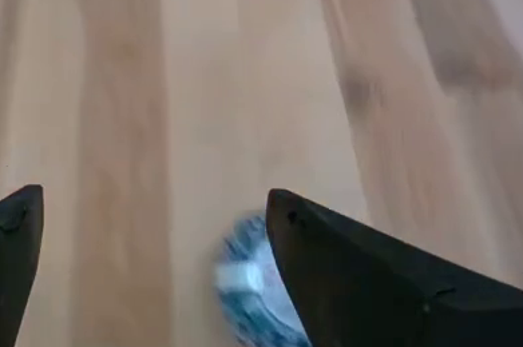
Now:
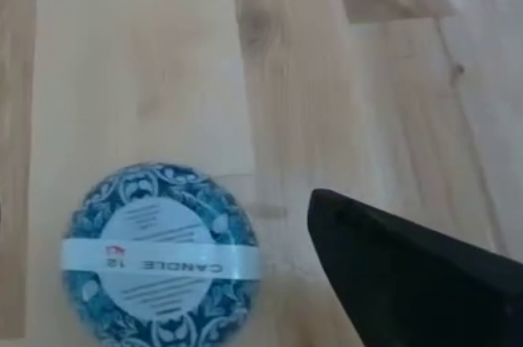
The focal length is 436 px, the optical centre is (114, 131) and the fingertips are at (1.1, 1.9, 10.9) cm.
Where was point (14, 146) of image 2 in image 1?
[155, 192]
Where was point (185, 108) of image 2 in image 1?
[301, 163]
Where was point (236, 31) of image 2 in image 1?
[339, 95]
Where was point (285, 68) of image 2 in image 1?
[387, 129]
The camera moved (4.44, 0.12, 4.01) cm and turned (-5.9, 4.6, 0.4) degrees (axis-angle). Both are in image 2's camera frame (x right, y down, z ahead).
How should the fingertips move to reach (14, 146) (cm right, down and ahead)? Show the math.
In image 1: (155, 192)
Lens distortion: small
Without the rotation = (155, 192) rotated by (5.9, -4.6, -0.4) degrees = (120, 146)
Parallax in x = 120 - 14 = 106 px
Pixels from centre = 120 - 114 = 6 px
Depth = (focal length * move right - pixels from centre * move ahead) / parallax = (436 * 4.44 - 6 * 4.01) / 106 = (1935.84 - 24.06) / 106 = 1911.78 / 106 = 18.0 cm
Right of the camera = (x - centre x) * depth / focal length = (14 - 114) * 18.0 / 436 = -4.1 cm
Down from the camera = (y - centre y) * depth / focal length = (146 - 131) * 18.0 / 436 = 0.6 cm
Offset = (right, down, depth) - fingertips = (-4.1, 0.6, 18.0) - (1.1, 1.9, 10.9) = (-5.2, -1.3, 7.1) cm
Between the fingers? no
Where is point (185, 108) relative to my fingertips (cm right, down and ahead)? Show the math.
In image 1: (301, 163)
Lens distortion: small
Without the rotation = (301, 163) rotated by (5.9, -4.6, -0.4) degrees = (261, 117)
Parallax in x = 261 - 185 = 76 px
Pixels from centre = 261 - 114 = 147 px
Depth = (focal length * move right - pixels from centre * move ahead) / parallax = (436 * 4.44 - 147 * 4.01) / 76 = (1935.84 - 589.47) / 76 = 1346.37 / 76 = 17.7 cm
Right of the camera = (x - centre x) * depth / focal length = (185 - 114) * 17.7 / 436 = 2.9 cm
Down from the camera = (y - centre y) * depth / focal length = (108 - 131) * 17.7 / 436 = -0.9 cm
Offset = (right, down, depth) - fingertips = (2.9, -0.9, 17.7) - (1.1, 1.9, 10.9) = (1.8, -2.8, 6.8) cm
Between the fingers? no
